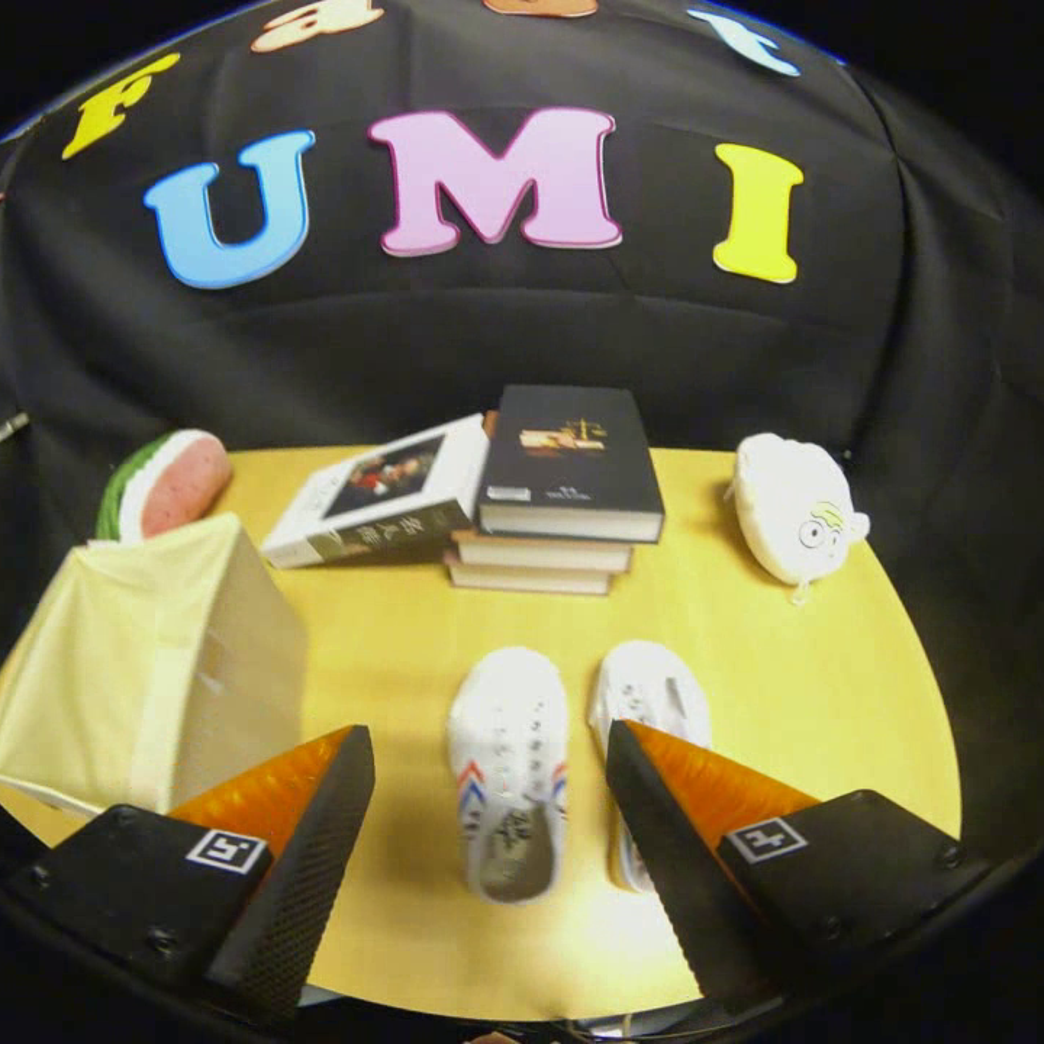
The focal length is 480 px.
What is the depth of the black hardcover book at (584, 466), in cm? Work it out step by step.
Real size ≈ 16.9 cm
Edge pixels: (487, 454), (655, 476)
Apparent size = √((655 − 487)² + (476 − 454)²) = 169 px
Distance = focal length × real size / apparent size = 480 × 16.9 / 169 = 48.0 cm
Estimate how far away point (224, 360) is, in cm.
71.7
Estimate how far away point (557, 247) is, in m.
0.60
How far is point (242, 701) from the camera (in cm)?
28.9
